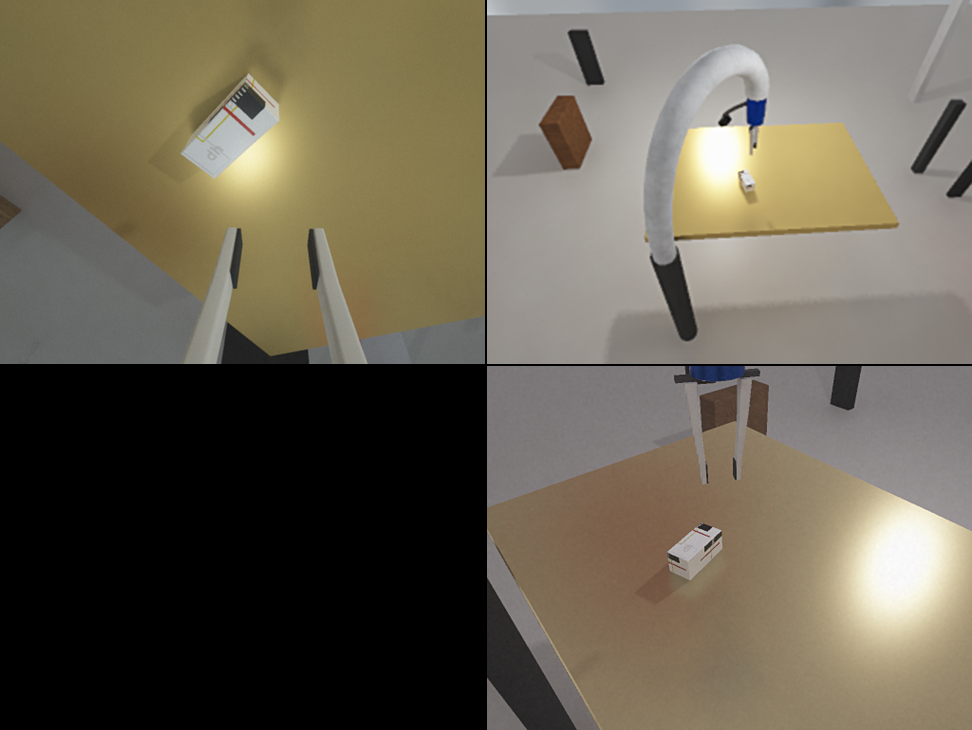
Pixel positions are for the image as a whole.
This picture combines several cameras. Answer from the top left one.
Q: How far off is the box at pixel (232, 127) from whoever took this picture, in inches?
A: Estimated at 8.1 in.
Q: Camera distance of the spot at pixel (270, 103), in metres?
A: I'd estimate 0.208 m.
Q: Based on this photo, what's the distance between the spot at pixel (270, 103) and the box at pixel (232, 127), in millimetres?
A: Roughly 37 mm in a straight line.
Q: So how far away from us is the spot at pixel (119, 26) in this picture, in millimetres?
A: The camera is 209 mm from the spot at pixel (119, 26).
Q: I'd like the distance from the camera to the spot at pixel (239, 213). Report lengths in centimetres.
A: It's about 31.3 cm away.
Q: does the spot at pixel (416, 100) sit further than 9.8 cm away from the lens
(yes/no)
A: Yes
